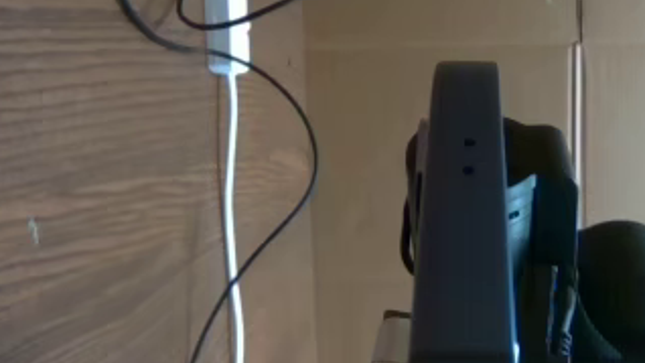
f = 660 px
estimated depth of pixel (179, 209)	0.561 m
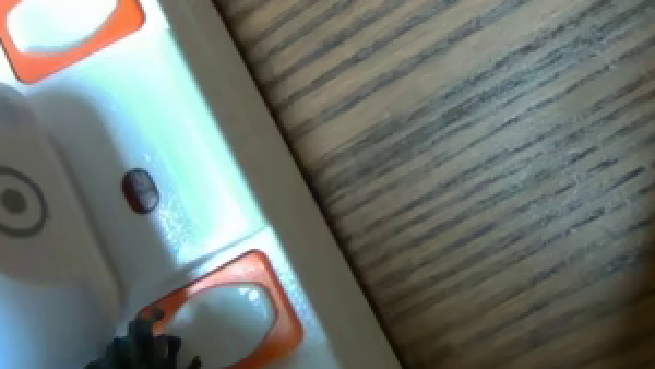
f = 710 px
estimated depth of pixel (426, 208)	0.119 m
